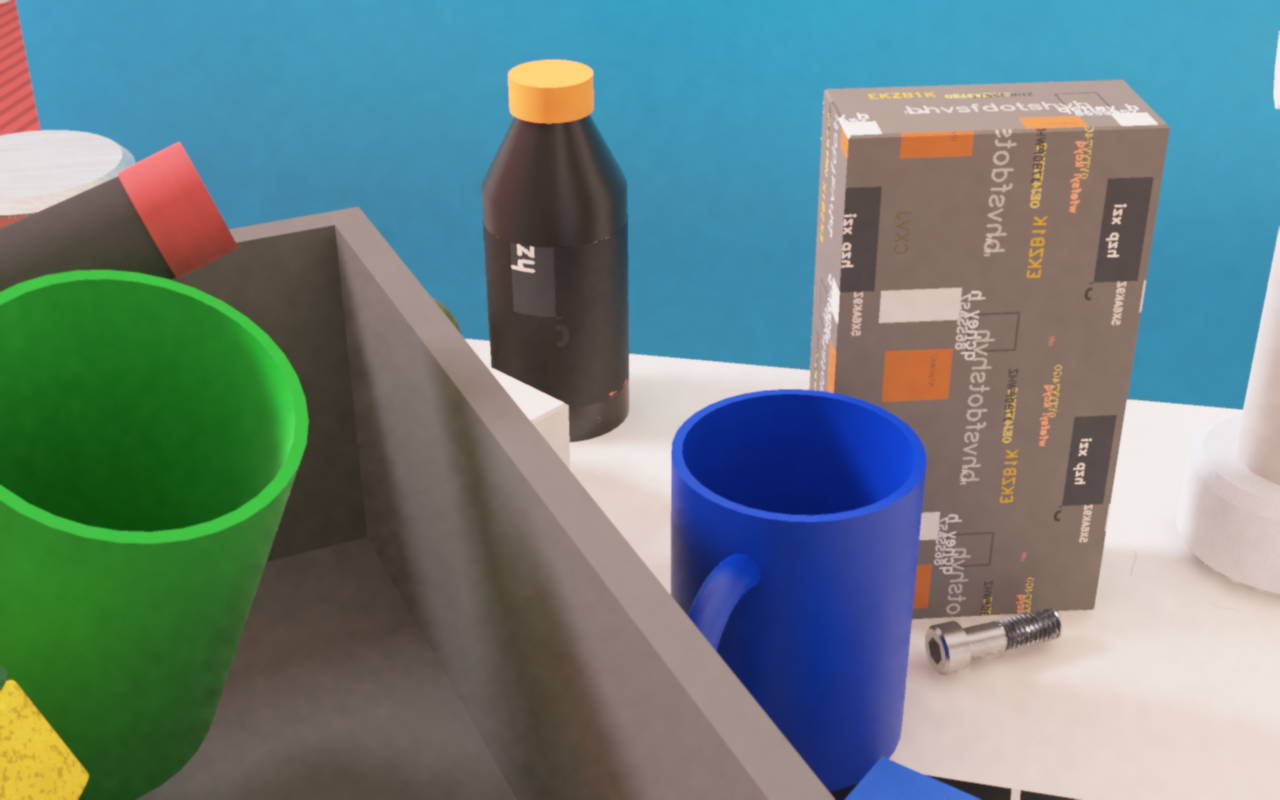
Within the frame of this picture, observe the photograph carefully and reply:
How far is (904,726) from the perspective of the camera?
49.9 centimetres

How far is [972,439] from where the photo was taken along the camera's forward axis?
20.12 inches

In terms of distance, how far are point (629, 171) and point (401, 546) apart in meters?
0.344

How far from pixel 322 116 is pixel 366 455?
13.61 inches

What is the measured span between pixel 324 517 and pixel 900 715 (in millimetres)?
207

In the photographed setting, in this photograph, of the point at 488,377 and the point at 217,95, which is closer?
the point at 488,377

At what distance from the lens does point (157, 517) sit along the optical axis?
1.475 feet

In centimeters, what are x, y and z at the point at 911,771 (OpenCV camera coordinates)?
(7.0, 9.5, 43.3)

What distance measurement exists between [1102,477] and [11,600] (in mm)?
322

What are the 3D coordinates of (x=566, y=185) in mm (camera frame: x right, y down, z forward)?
(-26, -76, 594)

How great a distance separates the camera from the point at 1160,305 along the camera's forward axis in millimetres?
810

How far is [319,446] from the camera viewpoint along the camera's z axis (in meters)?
0.557

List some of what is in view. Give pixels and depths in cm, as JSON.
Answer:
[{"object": "bolt", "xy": [987, 638], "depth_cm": 51.7}, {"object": "mug", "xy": [804, 571], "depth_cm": 43.5}]

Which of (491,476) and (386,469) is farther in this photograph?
(386,469)

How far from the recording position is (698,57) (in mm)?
796

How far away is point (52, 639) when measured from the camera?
36.5 cm

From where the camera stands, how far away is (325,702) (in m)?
0.505

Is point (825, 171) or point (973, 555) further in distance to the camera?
point (973, 555)
